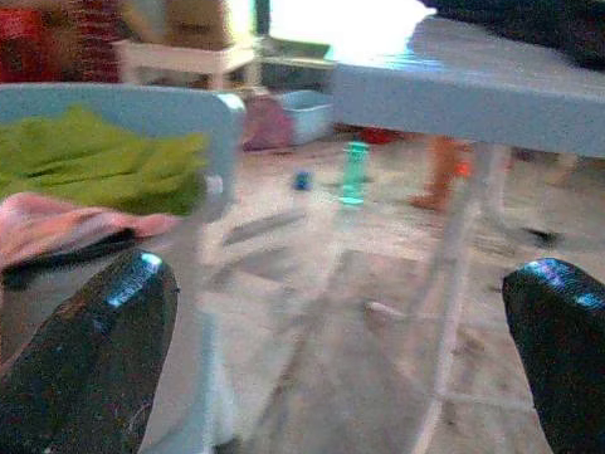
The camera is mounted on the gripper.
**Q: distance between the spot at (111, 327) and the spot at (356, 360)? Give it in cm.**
Approximately 108.0 centimetres.

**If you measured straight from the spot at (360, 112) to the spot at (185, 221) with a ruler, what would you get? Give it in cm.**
19.6 centimetres or so.

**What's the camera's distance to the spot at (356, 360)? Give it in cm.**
Approximately 110.4 centimetres.

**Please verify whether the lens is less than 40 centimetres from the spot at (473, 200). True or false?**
False

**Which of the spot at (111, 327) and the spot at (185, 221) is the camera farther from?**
The spot at (185, 221), by depth.

